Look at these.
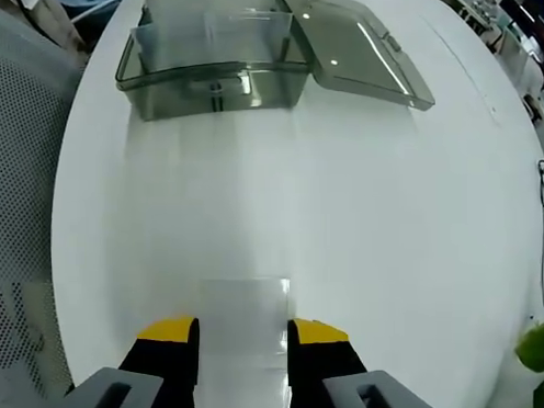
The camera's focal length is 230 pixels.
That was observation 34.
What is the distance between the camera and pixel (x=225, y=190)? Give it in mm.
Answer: 137
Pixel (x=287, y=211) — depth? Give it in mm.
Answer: 139
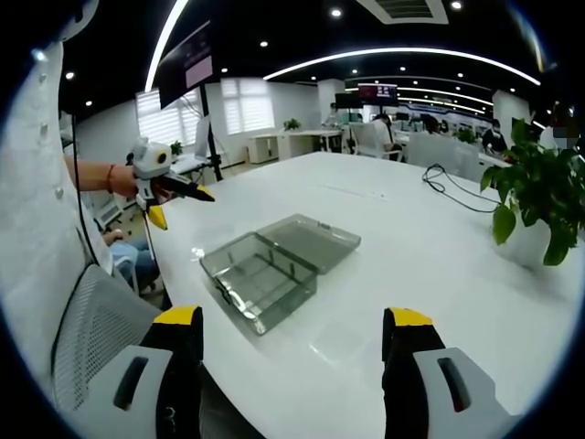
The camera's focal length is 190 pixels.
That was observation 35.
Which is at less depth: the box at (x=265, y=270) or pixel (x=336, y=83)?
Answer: box at (x=265, y=270)
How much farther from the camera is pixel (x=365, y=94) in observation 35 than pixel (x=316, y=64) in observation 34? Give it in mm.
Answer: 2037
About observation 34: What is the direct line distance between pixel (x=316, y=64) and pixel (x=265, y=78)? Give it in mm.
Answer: 33
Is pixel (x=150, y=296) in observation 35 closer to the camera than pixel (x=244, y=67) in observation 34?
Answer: nope
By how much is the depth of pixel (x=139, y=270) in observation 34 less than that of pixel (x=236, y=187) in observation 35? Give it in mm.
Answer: 652
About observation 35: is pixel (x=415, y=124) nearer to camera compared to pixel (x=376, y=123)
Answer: nope
